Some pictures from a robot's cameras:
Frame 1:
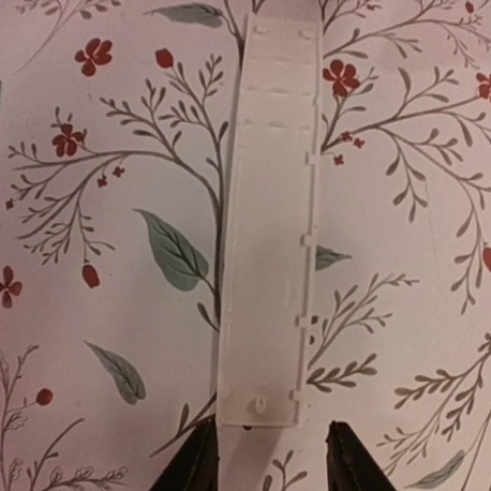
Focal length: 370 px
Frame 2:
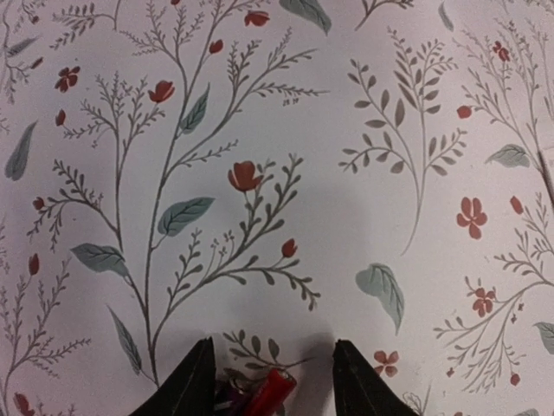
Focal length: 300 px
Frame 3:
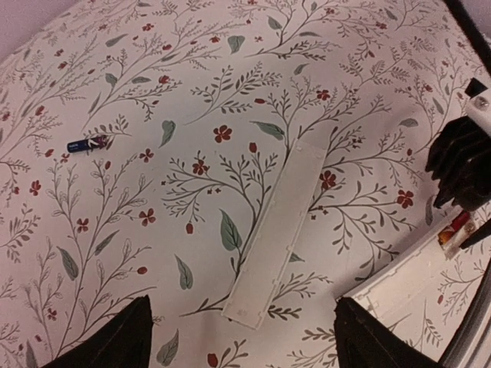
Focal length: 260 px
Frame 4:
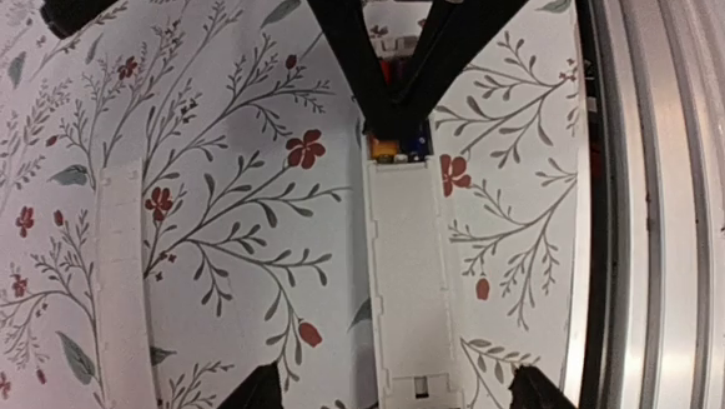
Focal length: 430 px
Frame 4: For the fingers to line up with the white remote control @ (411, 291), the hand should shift 0.5 centimetres to the right.
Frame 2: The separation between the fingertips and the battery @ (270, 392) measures 1.5 centimetres.
